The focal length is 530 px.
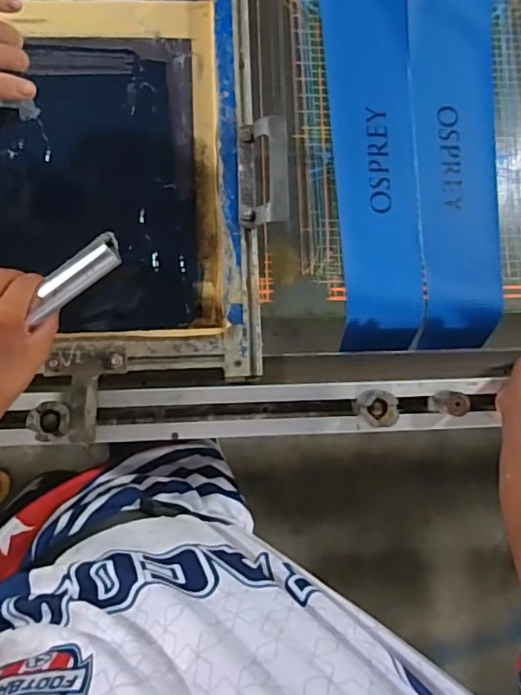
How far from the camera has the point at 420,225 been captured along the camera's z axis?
59.0 cm

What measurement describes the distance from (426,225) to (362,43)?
22.0cm

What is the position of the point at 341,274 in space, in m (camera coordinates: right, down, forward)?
(0.087, -0.081, 0.576)

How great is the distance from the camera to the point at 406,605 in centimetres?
129.2

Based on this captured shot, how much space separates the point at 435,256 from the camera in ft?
1.93

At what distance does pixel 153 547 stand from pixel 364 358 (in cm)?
29.1

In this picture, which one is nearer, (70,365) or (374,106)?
(70,365)

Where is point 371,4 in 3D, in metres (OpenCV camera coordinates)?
(0.127, -0.393, 0.581)

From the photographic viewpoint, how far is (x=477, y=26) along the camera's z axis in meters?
0.60

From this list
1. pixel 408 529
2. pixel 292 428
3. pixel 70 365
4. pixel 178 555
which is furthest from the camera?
pixel 408 529

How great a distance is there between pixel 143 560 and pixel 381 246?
392 millimetres

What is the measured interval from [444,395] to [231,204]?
283 millimetres

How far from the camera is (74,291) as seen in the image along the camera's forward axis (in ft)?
1.40

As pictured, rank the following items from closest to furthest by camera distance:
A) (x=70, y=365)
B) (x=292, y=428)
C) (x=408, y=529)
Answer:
(x=70, y=365)
(x=292, y=428)
(x=408, y=529)

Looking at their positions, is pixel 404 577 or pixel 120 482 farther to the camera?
pixel 404 577

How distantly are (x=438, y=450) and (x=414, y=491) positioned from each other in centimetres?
11.7

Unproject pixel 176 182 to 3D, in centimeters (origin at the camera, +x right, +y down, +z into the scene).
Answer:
(-9.0, -17.7, 55.0)

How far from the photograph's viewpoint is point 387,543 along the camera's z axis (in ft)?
4.28

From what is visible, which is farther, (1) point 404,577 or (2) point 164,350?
(1) point 404,577

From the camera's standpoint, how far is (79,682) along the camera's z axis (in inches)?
9.62

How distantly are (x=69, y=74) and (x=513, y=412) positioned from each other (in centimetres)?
55.2

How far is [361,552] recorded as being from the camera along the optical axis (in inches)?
52.32

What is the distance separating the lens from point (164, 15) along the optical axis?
0.54 metres
